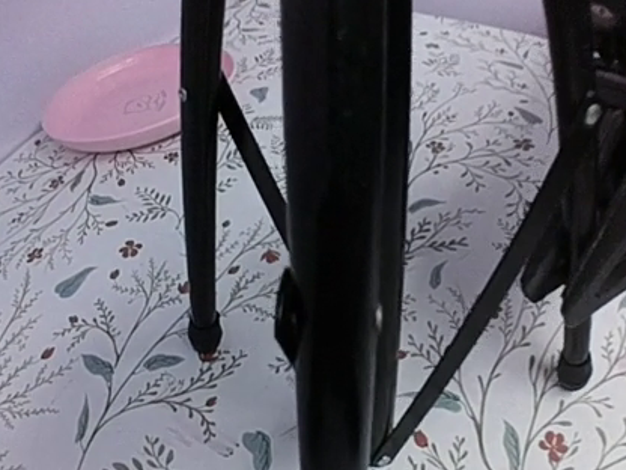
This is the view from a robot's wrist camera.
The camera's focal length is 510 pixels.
The camera sees the spot at pixel 447,407 at a depth of 23.7cm.
Seen from the camera, the spot at pixel 92,452 lies at a depth of 23.1cm.
The 3D distance between the spot at pixel 447,407 and the spot at pixel 38,205 comes to 35.0cm.
The vector from the spot at pixel 312,237 to the spot at pixel 476,152 has a length of 35.3cm.
From the camera, the spot at pixel 38,205 is more distant than the spot at pixel 319,173 by 32.4cm.
